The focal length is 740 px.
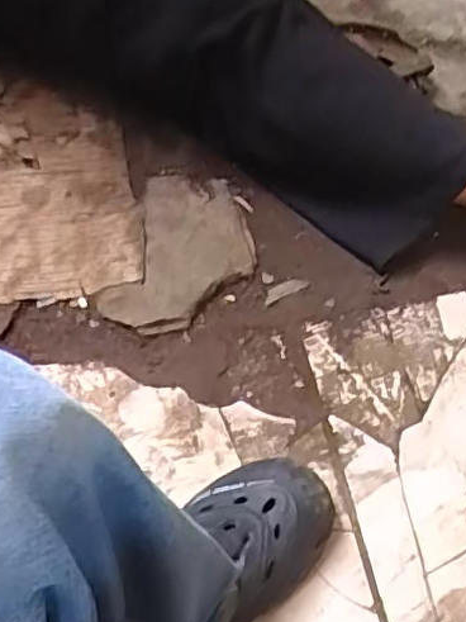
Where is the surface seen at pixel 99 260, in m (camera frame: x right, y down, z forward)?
(-0.144, -0.053, 0.825)

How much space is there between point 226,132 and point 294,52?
159mm

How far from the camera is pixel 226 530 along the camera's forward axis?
606 millimetres

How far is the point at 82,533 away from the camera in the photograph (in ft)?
0.932

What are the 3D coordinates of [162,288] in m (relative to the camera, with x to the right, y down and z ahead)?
(-0.075, -0.023, 0.810)

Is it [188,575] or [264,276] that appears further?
[264,276]

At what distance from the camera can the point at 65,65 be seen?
37.01 inches

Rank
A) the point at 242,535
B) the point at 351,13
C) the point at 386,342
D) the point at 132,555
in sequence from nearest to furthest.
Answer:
the point at 132,555, the point at 242,535, the point at 386,342, the point at 351,13

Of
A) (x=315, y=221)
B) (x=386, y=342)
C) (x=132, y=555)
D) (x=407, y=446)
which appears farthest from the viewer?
(x=315, y=221)

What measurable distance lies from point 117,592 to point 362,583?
36.6cm

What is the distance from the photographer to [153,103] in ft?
3.010

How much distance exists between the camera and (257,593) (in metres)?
0.597

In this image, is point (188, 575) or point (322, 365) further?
point (322, 365)

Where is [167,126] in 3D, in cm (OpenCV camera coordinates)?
(-7.8, -22.3, 93.8)

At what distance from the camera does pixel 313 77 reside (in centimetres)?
79.9

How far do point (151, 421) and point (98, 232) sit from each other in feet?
0.770

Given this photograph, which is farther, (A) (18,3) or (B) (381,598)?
(A) (18,3)

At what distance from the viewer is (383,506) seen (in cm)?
67.8

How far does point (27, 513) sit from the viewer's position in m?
0.224

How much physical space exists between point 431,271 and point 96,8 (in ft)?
1.483

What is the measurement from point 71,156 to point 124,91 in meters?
0.099

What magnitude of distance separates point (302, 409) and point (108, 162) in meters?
0.390

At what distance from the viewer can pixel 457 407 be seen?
0.732m
